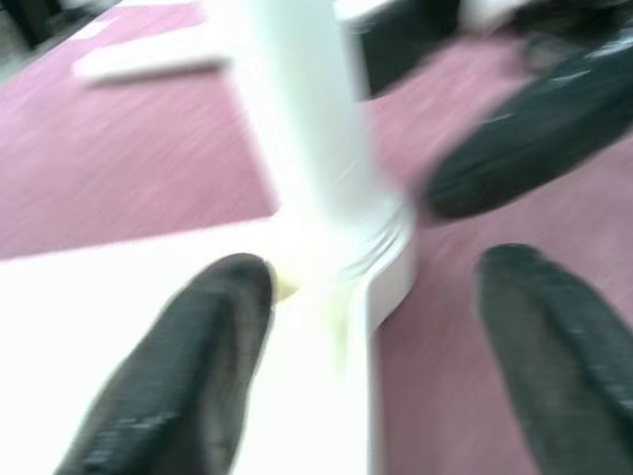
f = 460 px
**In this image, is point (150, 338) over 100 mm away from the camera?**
no

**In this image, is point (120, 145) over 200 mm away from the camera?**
yes

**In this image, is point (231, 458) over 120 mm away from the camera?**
no

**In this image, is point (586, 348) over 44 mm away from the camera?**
yes

